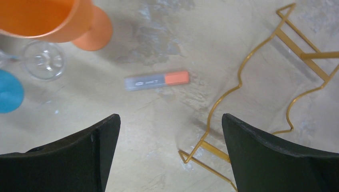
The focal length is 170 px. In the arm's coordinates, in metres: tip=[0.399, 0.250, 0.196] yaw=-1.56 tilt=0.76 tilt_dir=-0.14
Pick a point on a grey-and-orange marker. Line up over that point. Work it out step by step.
Grey-and-orange marker: at (157, 80)
Going straight down, the gripper lands at: (158, 93)
Offset right in the image ≈ -0.002 m
Offset up in the image ≈ 0.025 m
Image right, in the arm's axes = (cos(yaw), sin(yaw)) = (cos(-1.56), sin(-1.56)) = (0.011, -1.000)
Image up, in the arm's axes = (-sin(yaw), cos(yaw)) = (1.000, 0.011)
Move = offset right × image right + offset up × image up = -0.002 × (0.011, -1.000) + 0.025 × (1.000, 0.011) = (0.025, 0.002) m
Goal = tip + move = (0.399, 0.250) + (0.025, 0.002) = (0.424, 0.252) m
Distance to move = √(0.025² + 0.002²) = 0.025 m
Lined up already (within 0.02 m)? 0.025 ≥ 0.02, so no
